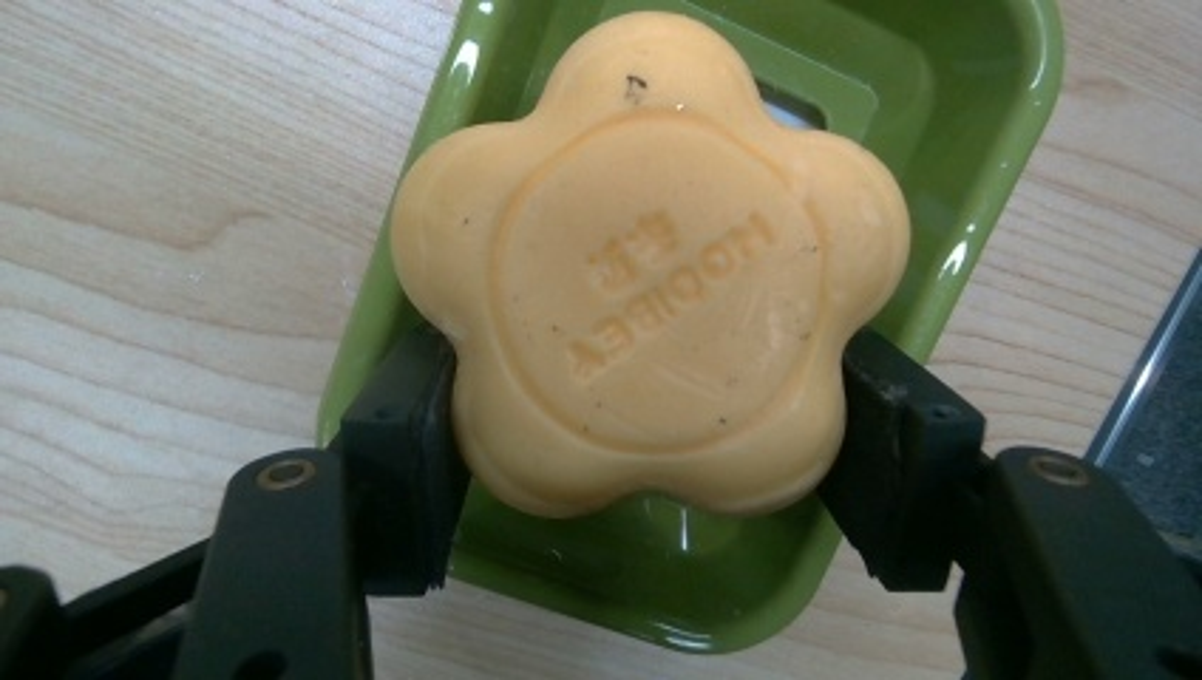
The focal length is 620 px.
**How wide is the flower-shaped orange soap bar from the gripper's point of view (m)?**
0.062m.

**farther from camera: the green soap dish or the flower-shaped orange soap bar?**
The green soap dish.

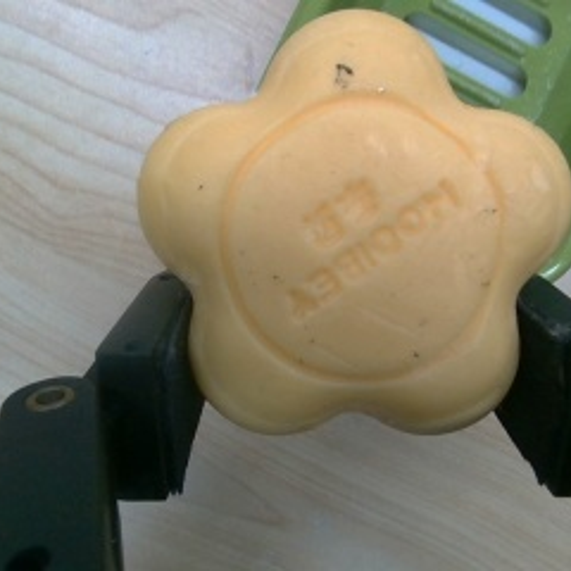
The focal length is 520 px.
**farther from camera: the flower-shaped orange soap bar or the green soap dish?**
The green soap dish.

